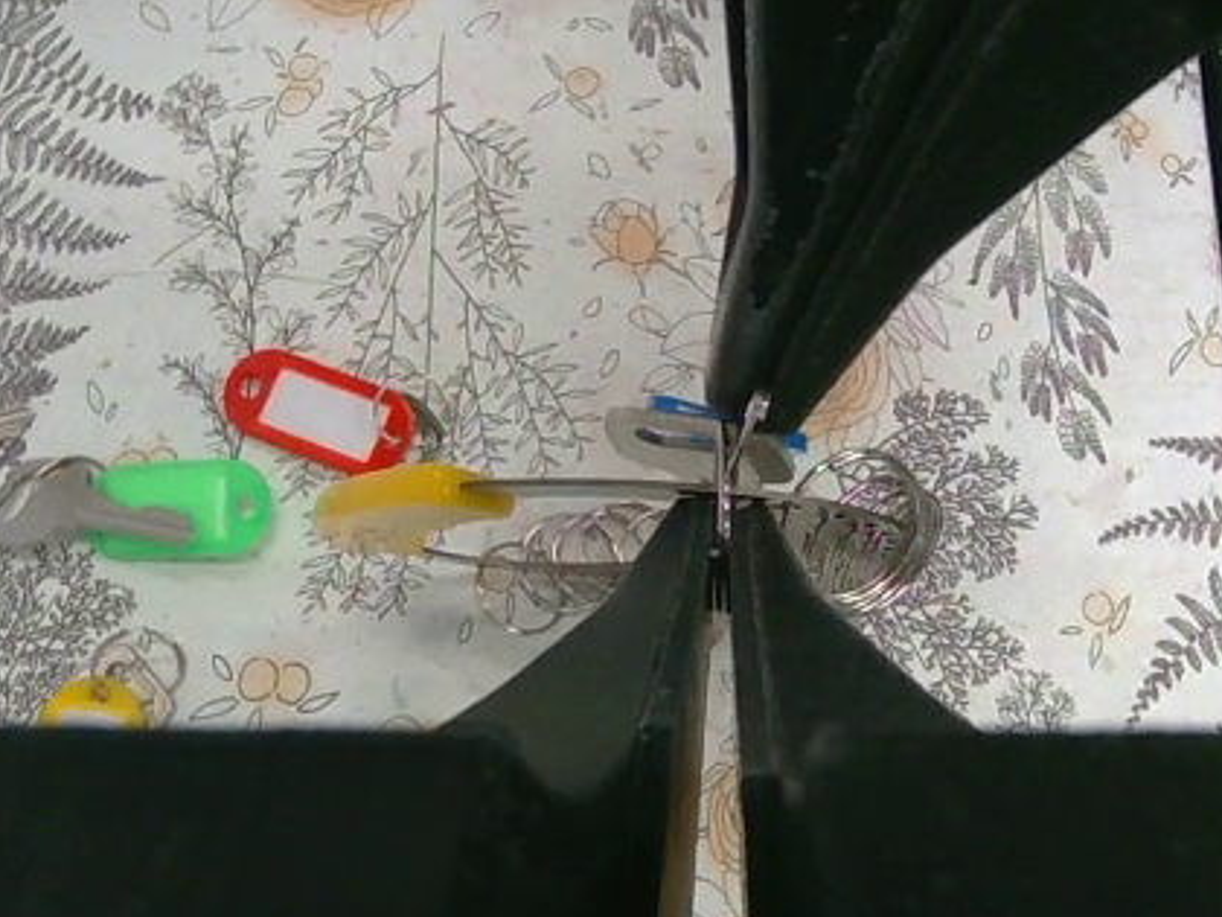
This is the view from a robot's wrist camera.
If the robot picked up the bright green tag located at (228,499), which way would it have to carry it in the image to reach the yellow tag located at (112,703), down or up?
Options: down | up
down
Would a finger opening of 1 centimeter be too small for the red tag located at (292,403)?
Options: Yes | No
Yes
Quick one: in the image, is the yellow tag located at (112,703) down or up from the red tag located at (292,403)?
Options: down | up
down
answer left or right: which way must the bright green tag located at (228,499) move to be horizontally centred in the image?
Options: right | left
right
